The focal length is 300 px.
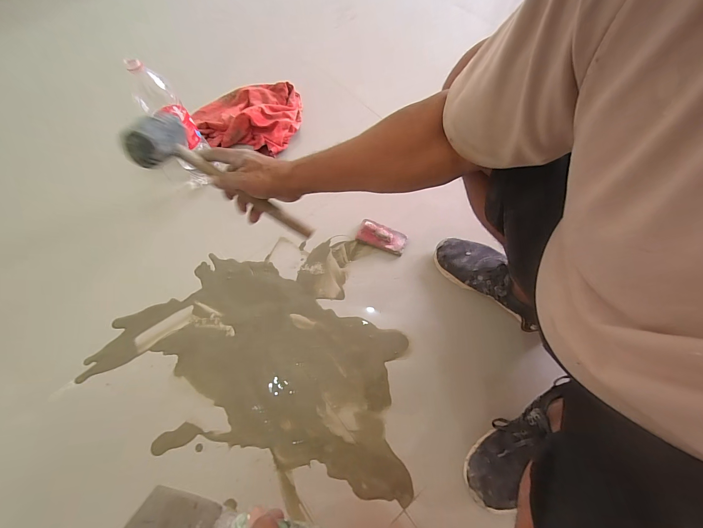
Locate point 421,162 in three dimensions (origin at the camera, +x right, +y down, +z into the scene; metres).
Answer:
(0.089, -0.129, 0.389)

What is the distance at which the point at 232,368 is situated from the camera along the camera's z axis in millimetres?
637

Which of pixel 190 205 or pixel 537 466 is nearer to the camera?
pixel 537 466

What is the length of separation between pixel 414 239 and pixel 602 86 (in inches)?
21.75

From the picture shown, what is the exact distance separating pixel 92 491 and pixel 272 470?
0.349 m

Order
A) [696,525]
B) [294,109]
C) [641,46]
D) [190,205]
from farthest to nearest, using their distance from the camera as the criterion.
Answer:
[294,109]
[190,205]
[696,525]
[641,46]

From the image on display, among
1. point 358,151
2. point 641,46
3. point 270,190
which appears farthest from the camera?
point 270,190

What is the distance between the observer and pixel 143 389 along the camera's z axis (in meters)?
0.630

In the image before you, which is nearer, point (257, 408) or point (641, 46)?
point (641, 46)

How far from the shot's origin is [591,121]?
0.193 metres

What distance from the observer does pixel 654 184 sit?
0.167m

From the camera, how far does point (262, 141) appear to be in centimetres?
85.0

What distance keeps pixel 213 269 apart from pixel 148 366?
0.243 metres

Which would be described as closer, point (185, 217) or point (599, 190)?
point (599, 190)

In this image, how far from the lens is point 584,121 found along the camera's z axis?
0.200 m

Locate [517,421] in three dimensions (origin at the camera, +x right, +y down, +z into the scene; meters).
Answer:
(0.291, 0.276, 0.532)

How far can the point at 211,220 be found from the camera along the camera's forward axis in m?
0.788

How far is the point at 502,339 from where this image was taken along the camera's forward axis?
63.2 centimetres

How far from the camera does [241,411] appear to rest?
1.967ft

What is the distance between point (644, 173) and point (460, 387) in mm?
529

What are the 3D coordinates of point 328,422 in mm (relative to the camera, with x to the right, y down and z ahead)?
(-45, 306, 588)

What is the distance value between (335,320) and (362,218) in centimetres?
27.1

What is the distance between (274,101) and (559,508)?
102.0 centimetres
